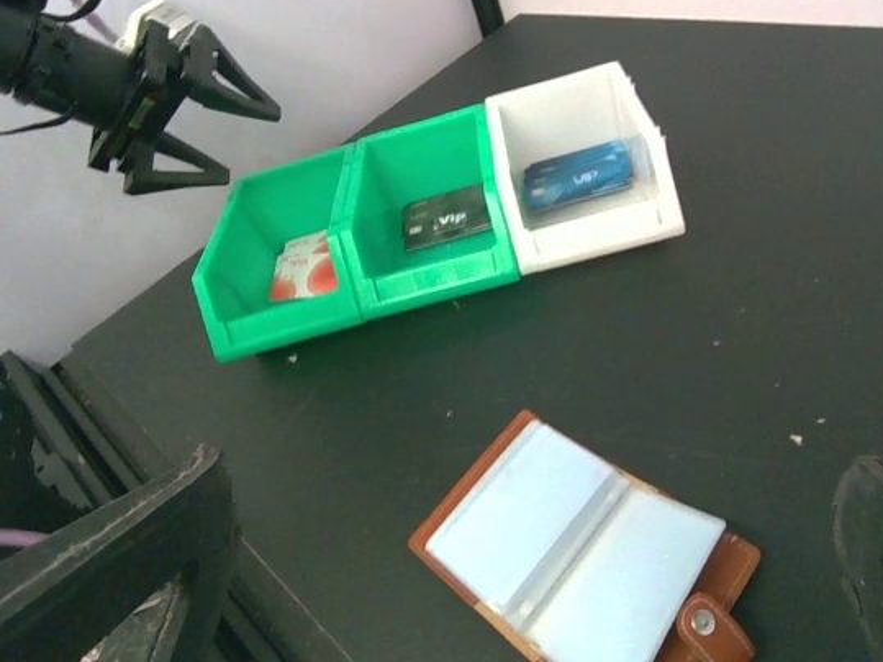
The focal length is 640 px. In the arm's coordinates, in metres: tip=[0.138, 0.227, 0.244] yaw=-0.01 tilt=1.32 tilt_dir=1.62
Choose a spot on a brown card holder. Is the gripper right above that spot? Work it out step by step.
Brown card holder: pixel (582, 549)
Where the gripper would land: below the image
Gap right in the image ~ -0.034 m
Gap up in the image ~ 0.103 m
Image right, in the arm's axes = (cos(yaw), sin(yaw)) = (cos(-0.01), sin(-0.01)) = (1.000, -0.010)
Image up, in the arm's axes = (-sin(yaw), cos(yaw)) = (0.010, 1.000)
Move = gap right * image right + gap up * image up = -0.034 * (1.000, -0.010) + 0.103 * (0.010, 1.000) = (-0.033, 0.103) m
New position = tip + move = (0.138, 0.227) + (-0.033, 0.103) = (0.105, 0.330) m
Length of the move = sqrt((-0.033)**2 + 0.103**2) = 0.108 m
Lined up (within 0.02 m)? 0.108 >= 0.02, so no
